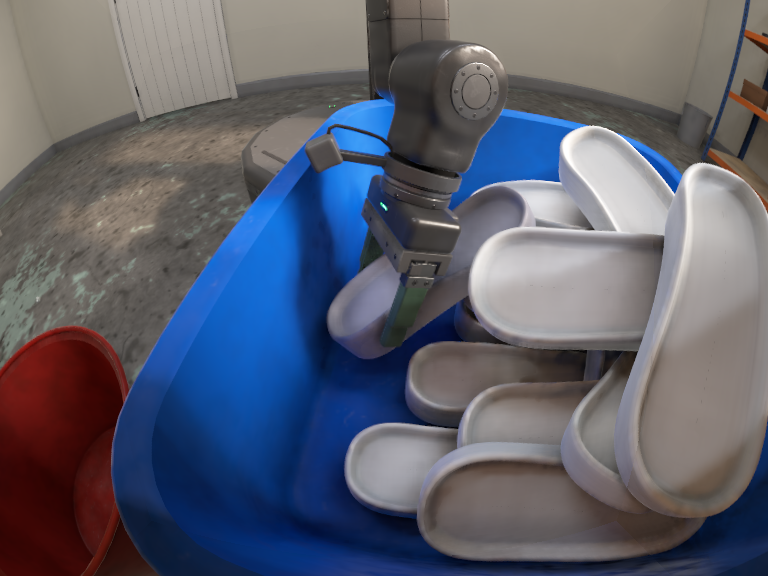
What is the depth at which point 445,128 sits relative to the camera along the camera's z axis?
23.2cm

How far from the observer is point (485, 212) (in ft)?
1.165

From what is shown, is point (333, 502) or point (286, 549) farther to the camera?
point (333, 502)

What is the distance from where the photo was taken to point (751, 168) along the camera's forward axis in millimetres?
1260

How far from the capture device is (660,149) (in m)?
1.423

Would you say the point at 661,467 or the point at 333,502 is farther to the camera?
the point at 333,502

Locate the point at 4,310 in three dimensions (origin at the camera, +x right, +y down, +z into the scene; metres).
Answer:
(-1.418, 0.084, 0.717)

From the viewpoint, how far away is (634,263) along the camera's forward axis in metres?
0.220

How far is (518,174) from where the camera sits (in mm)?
476

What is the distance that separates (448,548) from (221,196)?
1.150 m

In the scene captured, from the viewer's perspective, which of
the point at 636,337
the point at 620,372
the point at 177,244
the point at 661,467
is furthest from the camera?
the point at 177,244

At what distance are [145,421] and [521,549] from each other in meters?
0.272

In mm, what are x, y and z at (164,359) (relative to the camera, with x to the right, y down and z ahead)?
(-128, 42, 169)

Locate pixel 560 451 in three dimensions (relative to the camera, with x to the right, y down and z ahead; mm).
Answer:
(126, 116, 204)

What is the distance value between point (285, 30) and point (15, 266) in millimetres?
1991

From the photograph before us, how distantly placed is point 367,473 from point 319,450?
7.3 centimetres

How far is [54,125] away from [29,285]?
2.441 meters

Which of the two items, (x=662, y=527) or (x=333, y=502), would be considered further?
(x=333, y=502)

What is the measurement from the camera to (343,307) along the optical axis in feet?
1.239

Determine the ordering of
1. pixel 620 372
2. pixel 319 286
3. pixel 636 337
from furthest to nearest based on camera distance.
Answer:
pixel 319 286, pixel 620 372, pixel 636 337

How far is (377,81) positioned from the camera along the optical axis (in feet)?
0.933

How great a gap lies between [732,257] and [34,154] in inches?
153.14

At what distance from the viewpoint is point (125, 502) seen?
0.111 m
